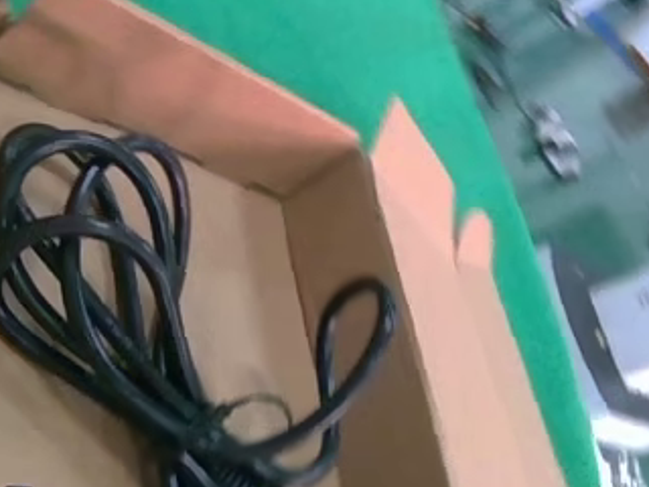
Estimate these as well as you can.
Of the spot at <19, 327> and the spot at <479, 230>, which sits deeper in the scene?

the spot at <479, 230>

Of the spot at <270, 339> and the spot at <479, 352>, which sits deeper in the scene?

the spot at <479, 352>

Of the spot at <1, 39> and the spot at <299, 173>, which sits deeper in the scene?

the spot at <299, 173>

How far back from the lens is the spot at <67, 72>? Roughly is fine.

29 cm

